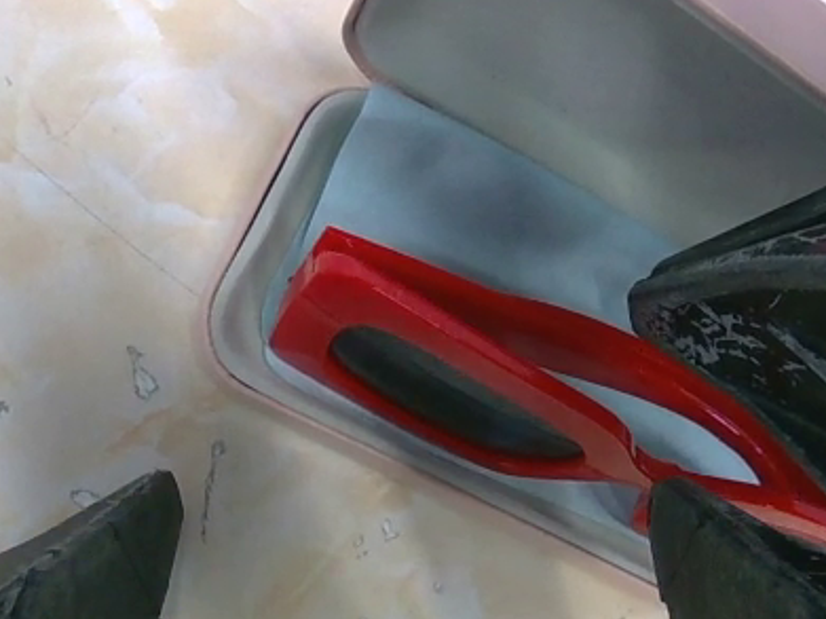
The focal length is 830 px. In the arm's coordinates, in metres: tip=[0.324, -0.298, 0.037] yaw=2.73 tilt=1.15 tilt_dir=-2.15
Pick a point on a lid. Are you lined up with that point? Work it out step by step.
Lid: at (592, 22)
Going straight down, the gripper lands at: (377, 510)
Gap right in the picture ≈ 0.012 m
Gap up in the picture ≈ 0.067 m
Picture right, in the arm's axes = (cos(yaw), sin(yaw)) = (cos(2.73), sin(2.73)) = (-0.916, 0.400)
Picture up, in the arm's axes = (-sin(yaw), cos(yaw)) = (-0.400, -0.916)
Move = gap right * picture right + gap up * picture up = 0.012 * (-0.916, 0.400) + 0.067 * (-0.400, -0.916) = (-0.038, -0.057) m
Goal = tip + move = (0.324, -0.298) + (-0.038, -0.057) = (0.286, -0.355) m
Length of the move = sqrt((-0.038)^2 + (-0.057)^2) = 0.069 m
Lined up (within 0.02 m)? 0.069 >= 0.02, so no
